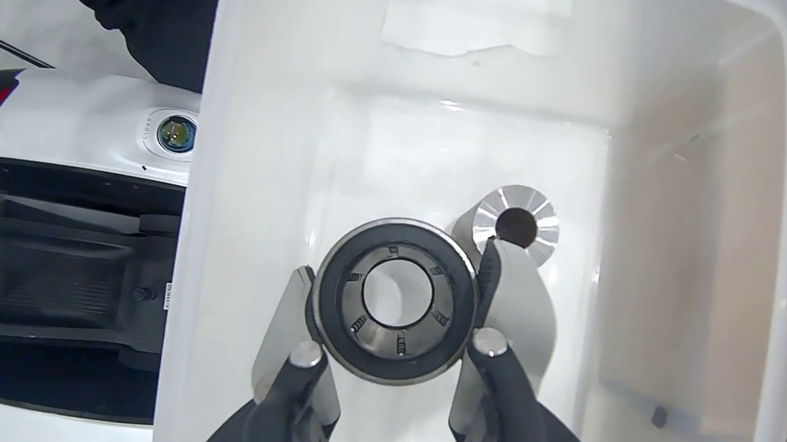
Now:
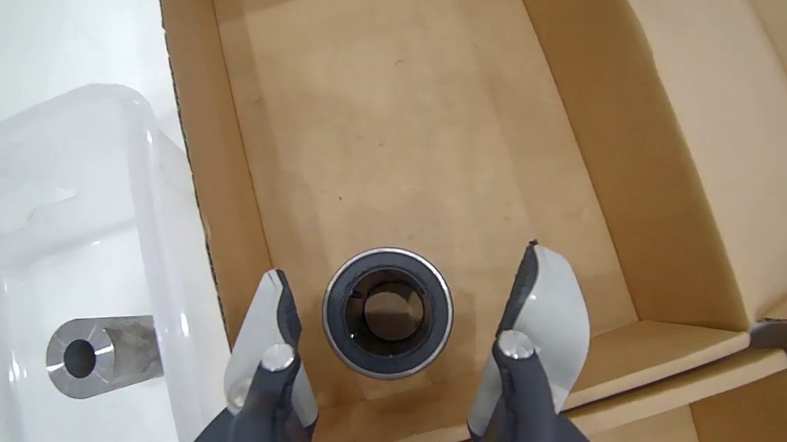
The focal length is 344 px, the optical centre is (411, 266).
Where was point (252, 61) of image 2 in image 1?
hidden
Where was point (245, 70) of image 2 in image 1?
hidden
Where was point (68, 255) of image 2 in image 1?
[420, 105]
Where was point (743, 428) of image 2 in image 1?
out of view
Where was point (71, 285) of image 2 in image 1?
[413, 137]
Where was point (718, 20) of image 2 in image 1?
out of view
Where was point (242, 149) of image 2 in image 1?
hidden
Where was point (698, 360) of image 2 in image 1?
out of view
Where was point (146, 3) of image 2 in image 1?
out of view
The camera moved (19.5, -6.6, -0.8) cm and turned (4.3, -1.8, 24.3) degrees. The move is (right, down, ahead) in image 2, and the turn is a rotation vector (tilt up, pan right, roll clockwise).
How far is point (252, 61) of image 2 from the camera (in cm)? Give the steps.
Match in image 1: hidden, so can't triangulate
Estimated depth ≈ 21.6 cm
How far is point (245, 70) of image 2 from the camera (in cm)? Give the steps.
Match in image 1: hidden, so can't triangulate
Estimated depth ≈ 21.6 cm
